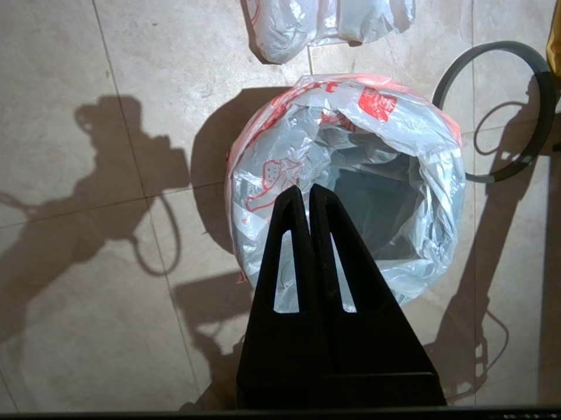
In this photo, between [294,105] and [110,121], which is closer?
[294,105]

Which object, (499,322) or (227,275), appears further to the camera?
(499,322)

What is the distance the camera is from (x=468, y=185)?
2.476 feet

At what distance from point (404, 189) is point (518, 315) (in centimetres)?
65.6

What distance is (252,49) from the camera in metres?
0.608

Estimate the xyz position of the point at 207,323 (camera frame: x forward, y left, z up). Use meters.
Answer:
(0.704, 0.139, -0.212)

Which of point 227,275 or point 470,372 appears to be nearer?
point 227,275

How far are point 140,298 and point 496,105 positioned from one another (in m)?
0.731

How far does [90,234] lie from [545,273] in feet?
3.128

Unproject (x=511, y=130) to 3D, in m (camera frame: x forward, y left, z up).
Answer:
(0.719, -0.429, 0.149)

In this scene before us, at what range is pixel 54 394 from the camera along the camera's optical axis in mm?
683

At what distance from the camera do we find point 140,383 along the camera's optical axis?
707 mm

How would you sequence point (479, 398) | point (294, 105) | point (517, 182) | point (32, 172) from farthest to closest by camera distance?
point (479, 398) → point (517, 182) → point (32, 172) → point (294, 105)

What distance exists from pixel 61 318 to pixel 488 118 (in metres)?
0.847

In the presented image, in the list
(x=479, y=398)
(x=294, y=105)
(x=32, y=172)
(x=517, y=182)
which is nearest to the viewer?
(x=294, y=105)

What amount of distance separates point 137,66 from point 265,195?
35.3 centimetres

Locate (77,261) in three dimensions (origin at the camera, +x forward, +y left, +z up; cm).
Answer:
(63.3, 34.6, -8.8)

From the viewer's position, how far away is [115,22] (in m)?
0.561

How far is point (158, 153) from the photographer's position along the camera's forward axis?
618 millimetres

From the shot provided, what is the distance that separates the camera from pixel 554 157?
783mm

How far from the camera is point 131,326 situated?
26.71 inches

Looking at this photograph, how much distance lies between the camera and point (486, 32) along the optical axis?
2.163ft

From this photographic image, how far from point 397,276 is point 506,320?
25.43 inches
